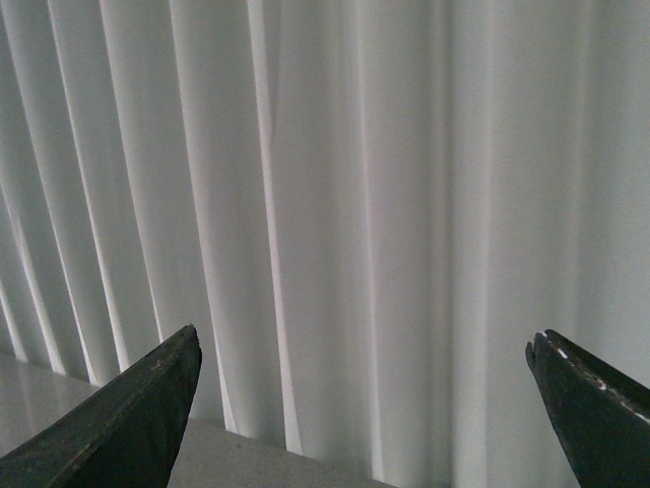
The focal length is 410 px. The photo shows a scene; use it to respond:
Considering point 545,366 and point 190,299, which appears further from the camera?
point 190,299

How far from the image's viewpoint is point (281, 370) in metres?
0.70

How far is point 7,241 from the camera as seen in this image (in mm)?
935

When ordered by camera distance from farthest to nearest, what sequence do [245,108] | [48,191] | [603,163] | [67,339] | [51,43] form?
[67,339], [48,191], [51,43], [245,108], [603,163]

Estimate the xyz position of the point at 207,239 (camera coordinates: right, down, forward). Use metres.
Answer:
(-0.193, -0.016, 0.665)

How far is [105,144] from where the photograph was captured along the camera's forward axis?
2.352 ft

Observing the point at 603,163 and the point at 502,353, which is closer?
the point at 603,163

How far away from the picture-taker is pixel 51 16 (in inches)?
25.92

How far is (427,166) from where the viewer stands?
0.51 meters

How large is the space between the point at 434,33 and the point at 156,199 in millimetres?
494

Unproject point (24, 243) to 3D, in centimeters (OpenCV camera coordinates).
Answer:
(-67.2, -1.2, 89.6)

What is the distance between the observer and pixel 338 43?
510mm

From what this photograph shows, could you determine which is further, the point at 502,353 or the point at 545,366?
the point at 502,353

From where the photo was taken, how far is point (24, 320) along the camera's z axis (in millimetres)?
1035

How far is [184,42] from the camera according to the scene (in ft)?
1.84

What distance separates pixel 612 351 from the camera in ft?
1.54

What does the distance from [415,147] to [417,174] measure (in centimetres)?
3.3

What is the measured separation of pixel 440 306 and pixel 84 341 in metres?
0.80

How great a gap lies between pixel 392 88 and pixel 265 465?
64.0 centimetres

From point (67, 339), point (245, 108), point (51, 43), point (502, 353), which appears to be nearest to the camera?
point (502, 353)

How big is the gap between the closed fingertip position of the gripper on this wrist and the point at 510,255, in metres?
0.44

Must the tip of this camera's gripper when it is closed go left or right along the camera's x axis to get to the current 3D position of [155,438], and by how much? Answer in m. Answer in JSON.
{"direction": "left", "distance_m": 0.041}

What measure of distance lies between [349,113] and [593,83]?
0.27m

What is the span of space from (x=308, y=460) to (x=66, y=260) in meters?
0.63

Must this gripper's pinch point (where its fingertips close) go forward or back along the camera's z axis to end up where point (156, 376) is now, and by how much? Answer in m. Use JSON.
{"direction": "back", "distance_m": 0.021}

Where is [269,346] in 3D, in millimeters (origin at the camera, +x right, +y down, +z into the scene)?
(-99, 174, 724)

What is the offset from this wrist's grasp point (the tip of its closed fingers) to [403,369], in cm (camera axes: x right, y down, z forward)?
(10.8, 15.5, 49.6)
